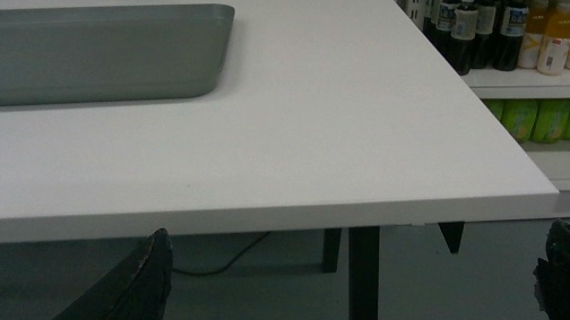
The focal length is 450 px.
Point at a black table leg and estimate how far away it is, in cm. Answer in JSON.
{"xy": [362, 309], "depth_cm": 62.1}
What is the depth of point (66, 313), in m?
0.073
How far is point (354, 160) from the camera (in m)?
0.325
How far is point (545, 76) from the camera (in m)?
1.263
